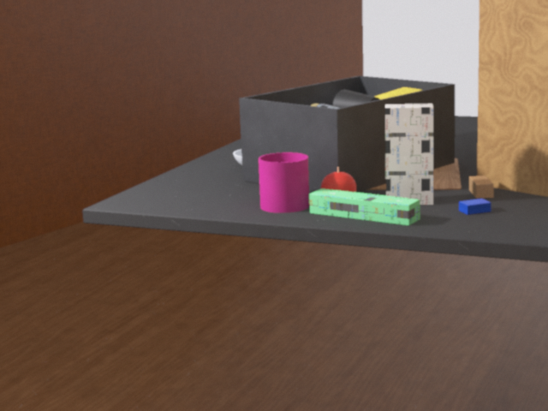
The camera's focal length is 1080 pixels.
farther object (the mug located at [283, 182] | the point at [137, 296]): The point at [137, 296]
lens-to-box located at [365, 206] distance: 1.89 metres
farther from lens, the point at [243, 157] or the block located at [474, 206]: The point at [243, 157]
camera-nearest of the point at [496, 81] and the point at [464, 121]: The point at [496, 81]
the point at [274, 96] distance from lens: 2.24 metres
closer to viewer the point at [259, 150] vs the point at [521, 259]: The point at [521, 259]
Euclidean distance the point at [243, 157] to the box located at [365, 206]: 0.40 metres
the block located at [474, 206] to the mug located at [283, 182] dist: 0.34 metres
